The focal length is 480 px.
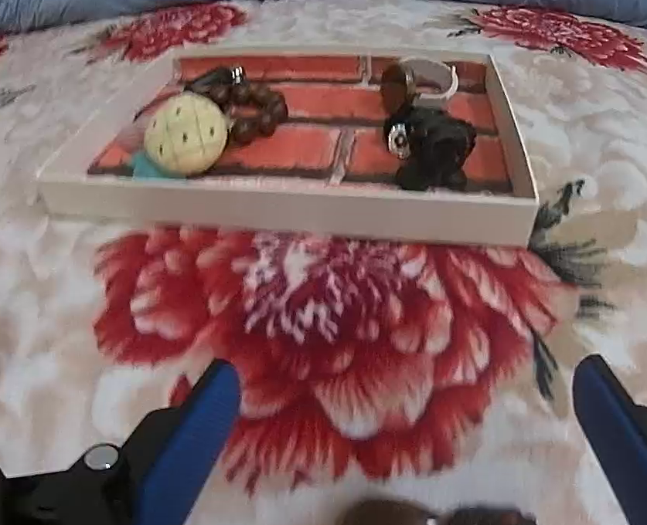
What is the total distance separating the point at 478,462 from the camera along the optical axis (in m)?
0.176

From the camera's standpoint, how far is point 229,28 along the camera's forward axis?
62.2 cm

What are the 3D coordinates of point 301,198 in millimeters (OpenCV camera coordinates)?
(-12, -35, 260)

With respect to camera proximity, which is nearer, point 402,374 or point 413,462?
point 413,462

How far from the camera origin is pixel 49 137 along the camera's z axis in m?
0.399

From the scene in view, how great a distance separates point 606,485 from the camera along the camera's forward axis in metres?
0.156

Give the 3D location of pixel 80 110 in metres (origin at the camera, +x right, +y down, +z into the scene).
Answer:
(-0.263, -0.151, 0.439)

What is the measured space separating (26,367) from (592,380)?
0.260 m

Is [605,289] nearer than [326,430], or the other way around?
[326,430]

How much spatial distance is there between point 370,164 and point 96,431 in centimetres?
24.3

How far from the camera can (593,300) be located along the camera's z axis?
0.226 metres

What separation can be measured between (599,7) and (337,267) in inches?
27.11

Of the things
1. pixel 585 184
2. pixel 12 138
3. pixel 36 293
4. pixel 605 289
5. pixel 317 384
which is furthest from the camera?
pixel 12 138

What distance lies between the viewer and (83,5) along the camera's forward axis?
2.426ft

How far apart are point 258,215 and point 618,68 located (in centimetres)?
46.5

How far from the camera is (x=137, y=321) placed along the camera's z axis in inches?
9.50

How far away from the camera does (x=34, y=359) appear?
225mm

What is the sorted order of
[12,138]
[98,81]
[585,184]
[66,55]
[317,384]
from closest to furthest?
[317,384] → [585,184] → [12,138] → [98,81] → [66,55]

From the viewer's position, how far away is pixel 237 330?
23.5 centimetres

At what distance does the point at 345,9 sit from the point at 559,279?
21.82 inches

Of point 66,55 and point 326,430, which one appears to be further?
point 66,55

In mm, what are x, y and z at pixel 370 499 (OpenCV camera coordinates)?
(15, 92, 168)

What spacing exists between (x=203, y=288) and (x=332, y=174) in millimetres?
123
